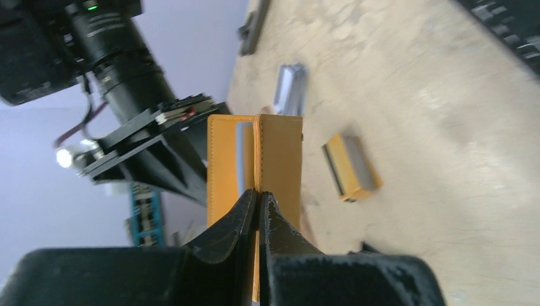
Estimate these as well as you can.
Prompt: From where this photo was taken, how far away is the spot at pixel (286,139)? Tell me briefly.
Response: Maybe 14.8 cm.

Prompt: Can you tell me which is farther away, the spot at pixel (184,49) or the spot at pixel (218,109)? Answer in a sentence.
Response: The spot at pixel (184,49) is further away.

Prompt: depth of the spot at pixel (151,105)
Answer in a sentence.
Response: It's 23.8 cm away.

